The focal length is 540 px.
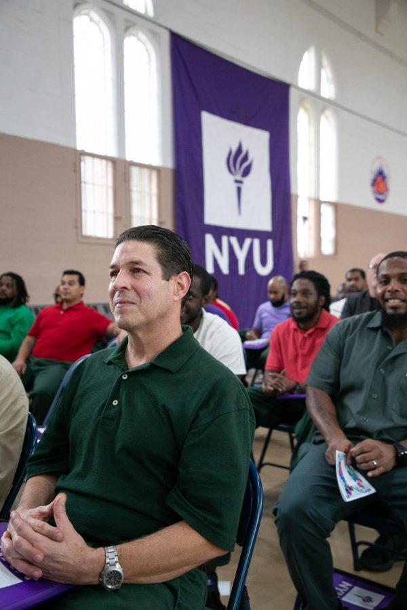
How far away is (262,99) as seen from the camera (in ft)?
32.9

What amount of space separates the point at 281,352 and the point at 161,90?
6.25 m

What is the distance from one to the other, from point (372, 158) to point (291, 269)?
455 centimetres

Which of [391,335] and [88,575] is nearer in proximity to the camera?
[88,575]

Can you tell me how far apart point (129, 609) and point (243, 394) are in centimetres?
50

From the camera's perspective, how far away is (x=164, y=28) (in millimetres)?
8281

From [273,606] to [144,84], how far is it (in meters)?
7.69

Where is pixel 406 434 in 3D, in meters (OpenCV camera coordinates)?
(0.79, 0.50, 2.12)

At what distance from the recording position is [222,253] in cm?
928

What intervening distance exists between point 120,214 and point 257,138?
3.43 metres

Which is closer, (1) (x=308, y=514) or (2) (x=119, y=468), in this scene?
(2) (x=119, y=468)

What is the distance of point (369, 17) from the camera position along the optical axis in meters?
12.6

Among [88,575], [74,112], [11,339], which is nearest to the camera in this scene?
[88,575]

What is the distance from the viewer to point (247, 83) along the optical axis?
31.7ft

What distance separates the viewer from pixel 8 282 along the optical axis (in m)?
4.97

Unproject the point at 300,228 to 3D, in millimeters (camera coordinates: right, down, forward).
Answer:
(2038, -1597, 11352)

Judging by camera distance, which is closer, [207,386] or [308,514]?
[207,386]

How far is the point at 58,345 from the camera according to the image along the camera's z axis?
446 centimetres

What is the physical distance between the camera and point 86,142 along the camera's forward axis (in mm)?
7641

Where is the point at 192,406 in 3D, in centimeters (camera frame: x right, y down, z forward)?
(-2, 23, 121)

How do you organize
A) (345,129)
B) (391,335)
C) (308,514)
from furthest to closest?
1. (345,129)
2. (391,335)
3. (308,514)

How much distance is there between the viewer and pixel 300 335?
326 centimetres

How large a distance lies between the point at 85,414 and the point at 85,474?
0.14m
